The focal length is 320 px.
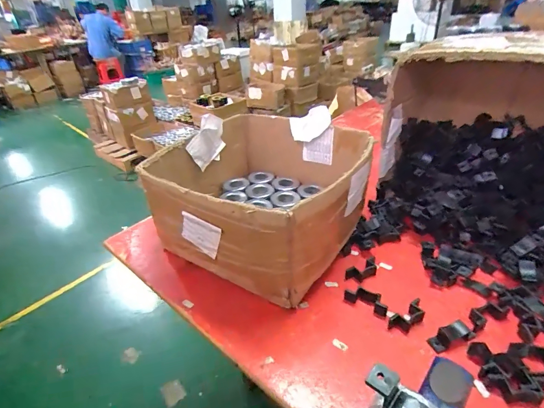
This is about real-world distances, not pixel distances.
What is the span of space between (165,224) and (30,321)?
142.2 centimetres

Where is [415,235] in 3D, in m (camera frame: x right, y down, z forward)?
(0.264, 0.058, 0.609)

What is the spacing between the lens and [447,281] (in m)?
0.531

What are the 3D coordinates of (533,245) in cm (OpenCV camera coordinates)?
(40.2, 6.4, 51.6)

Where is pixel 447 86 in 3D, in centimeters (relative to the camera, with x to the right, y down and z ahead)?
(35.7, -24.0, 66.6)

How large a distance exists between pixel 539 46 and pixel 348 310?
0.470m

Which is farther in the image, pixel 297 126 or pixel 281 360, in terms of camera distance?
pixel 297 126

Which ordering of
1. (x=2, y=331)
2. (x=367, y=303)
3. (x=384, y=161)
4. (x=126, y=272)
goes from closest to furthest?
(x=367, y=303) < (x=384, y=161) < (x=2, y=331) < (x=126, y=272)

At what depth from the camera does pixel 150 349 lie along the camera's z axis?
4.715 feet

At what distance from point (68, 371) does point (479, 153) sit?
1615 mm

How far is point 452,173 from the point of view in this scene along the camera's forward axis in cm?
63.3

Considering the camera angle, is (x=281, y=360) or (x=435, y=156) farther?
(x=435, y=156)

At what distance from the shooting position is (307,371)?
16.69 inches

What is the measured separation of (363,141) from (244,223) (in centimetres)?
32.5

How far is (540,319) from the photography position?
45.6 cm

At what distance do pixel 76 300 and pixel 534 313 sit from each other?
1.762 m

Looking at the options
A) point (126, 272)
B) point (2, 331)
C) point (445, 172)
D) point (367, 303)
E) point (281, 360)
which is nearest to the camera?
point (281, 360)

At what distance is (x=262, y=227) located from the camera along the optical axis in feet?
1.403

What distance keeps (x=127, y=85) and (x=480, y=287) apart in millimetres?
2668

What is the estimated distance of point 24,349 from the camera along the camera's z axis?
1.388m

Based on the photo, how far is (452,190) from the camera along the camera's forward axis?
610 millimetres

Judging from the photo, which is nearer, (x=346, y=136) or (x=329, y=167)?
(x=346, y=136)

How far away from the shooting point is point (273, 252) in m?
0.445
